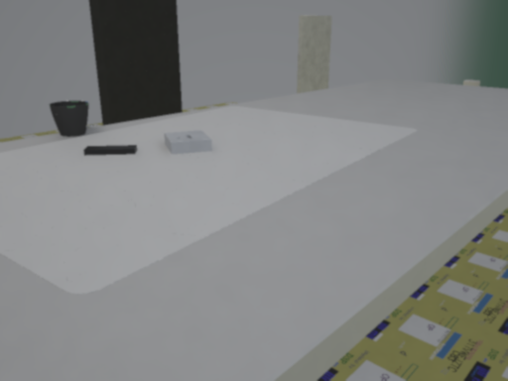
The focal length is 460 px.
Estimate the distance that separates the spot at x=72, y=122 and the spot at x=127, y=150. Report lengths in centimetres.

15.3

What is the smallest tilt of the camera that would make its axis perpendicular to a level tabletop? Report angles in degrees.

70

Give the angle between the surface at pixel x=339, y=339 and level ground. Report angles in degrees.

90

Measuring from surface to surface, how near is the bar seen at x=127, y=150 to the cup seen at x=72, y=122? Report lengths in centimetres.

10.3

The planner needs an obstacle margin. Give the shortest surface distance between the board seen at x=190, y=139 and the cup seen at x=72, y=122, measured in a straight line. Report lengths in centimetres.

14.9

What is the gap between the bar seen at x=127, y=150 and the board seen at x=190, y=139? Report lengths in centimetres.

4.2

